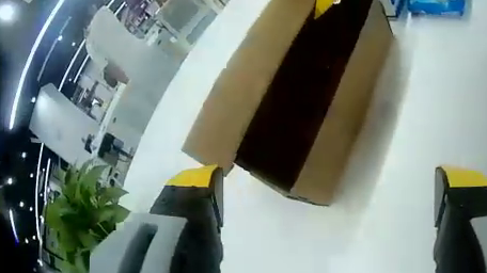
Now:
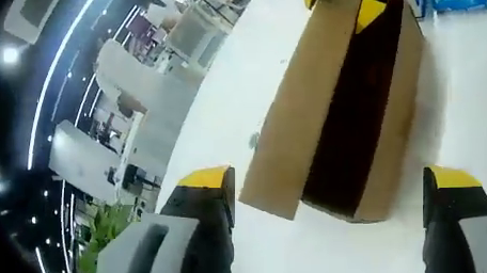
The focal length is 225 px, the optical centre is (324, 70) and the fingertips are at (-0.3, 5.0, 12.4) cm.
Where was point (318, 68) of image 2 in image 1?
[270, 48]
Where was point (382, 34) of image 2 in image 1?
[340, 23]
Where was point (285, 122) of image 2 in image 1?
[232, 91]
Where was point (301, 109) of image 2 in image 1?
[247, 81]
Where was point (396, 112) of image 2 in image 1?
[345, 100]
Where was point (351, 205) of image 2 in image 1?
[289, 180]
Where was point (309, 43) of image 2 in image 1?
[267, 22]
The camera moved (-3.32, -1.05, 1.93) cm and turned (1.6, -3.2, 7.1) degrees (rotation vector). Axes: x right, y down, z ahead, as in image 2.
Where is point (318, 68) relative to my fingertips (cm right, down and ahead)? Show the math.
Match in image 1: (270, 48)
Lens distortion: small
Corrected for the turn = (270, 48) rotated by (-1.6, 3.2, -7.1) degrees = (281, 61)
Parallax in x = 281 − 318 = -37 px
Pixels from centre = 281 − 324 = -43 px
Depth = (focal length × move right − pixels from centre × move ahead) ÷ parallax = (225 × (-3.32) − (-43) × 1.93) ÷ (-37) = (-747 − (-82.99)) ÷ (-37) = -664.01 ÷ (-37) = 17.9 cm
Right of the camera = (x − centre x) × depth ÷ focal length = (318 − 324) × 17.9 ÷ 225 = -0.5 cm
Down from the camera = (y − centre y) × depth ÷ focal length = (68 − 70) × 17.9 ÷ 225 = -0.2 cm
Offset = (right, down, depth) − fingertips = (-0.5, -0.2, 17.9) − (-0.3, 5.0, 12.4) = (-0.2, -5.2, 5.5) cm
Would closing now pinch that exact spot? no
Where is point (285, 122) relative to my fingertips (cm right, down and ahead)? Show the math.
Match in image 1: (232, 91)
Lens distortion: too large to triangulate
Depth ≈ 15.9 cm
Right of the camera = (x − centre x) × depth ÷ focal length = (285 − 324) × 15.9 ÷ 225 = -2.8 cm
Down from the camera = (y − centre y) × depth ÷ focal length = (122 − 70) × 15.9 ÷ 225 = 3.7 cm
Offset = (right, down, depth) − fingertips = (-2.8, 3.7, 15.9) − (-0.3, 5.0, 12.4) = (-2.5, -1.3, 3.5) cm
Would closing now pinch that exact spot? no
